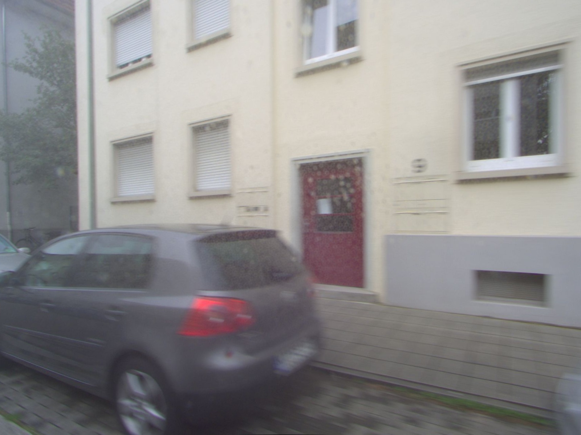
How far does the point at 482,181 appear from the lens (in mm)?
4898

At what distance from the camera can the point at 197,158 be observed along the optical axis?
7.88 metres

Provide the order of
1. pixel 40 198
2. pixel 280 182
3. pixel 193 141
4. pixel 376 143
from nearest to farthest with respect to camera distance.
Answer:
1. pixel 376 143
2. pixel 280 182
3. pixel 193 141
4. pixel 40 198

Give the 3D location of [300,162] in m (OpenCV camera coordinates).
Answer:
(0.17, -0.95, 6.52)

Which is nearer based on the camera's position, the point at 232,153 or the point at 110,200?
the point at 232,153

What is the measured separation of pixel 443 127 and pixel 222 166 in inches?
169

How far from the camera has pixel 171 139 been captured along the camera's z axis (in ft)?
26.6

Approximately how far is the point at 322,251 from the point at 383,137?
217 cm

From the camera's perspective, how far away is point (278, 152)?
265 inches

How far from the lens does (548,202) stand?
452cm

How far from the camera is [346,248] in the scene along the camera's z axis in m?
6.23

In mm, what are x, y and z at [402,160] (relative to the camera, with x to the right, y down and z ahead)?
(1685, -823, 5447)

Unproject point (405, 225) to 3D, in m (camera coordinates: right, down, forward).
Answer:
(1.73, 0.12, 5.43)

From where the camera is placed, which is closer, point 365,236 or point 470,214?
point 470,214

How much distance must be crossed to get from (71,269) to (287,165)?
435cm

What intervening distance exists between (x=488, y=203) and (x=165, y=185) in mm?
6527

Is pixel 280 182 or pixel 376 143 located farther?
pixel 280 182

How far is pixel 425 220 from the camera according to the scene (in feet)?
17.3

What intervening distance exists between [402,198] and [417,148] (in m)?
0.74

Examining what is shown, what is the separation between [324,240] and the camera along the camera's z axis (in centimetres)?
645

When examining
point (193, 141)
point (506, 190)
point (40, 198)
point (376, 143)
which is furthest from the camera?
point (40, 198)

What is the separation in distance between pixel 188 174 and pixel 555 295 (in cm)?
670

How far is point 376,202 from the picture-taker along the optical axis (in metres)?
5.79
